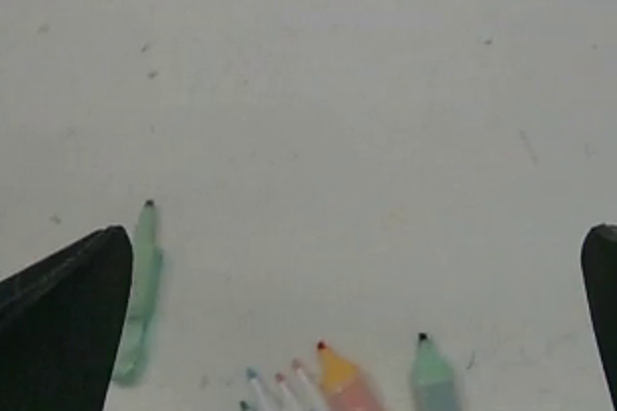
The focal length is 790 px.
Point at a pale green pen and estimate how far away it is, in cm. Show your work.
Pixel: (149, 257)
Edge pixels: (128, 383), (154, 204)
Size in pixels = sqrt((154 - 128)**2 + (383 - 204)**2) = 181 px
Real size ~ 11.5 cm
Distance = focal length * real size / size in pixels = 790 * 11.5 / 181 = 50.2 cm
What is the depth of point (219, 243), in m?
0.509
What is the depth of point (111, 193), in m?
0.536
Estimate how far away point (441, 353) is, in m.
0.457
